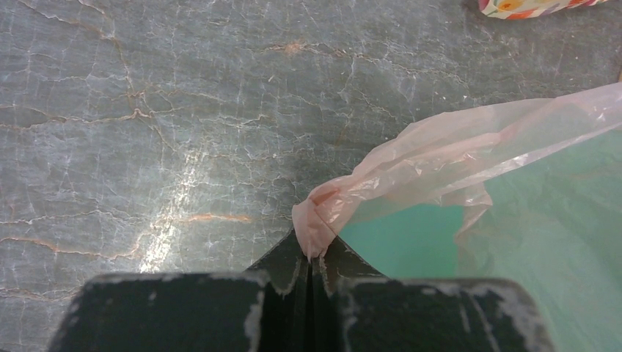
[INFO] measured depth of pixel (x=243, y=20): 291 millimeters
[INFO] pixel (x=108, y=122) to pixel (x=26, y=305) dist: 163 millimeters
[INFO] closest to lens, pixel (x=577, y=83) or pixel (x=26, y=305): pixel (x=26, y=305)
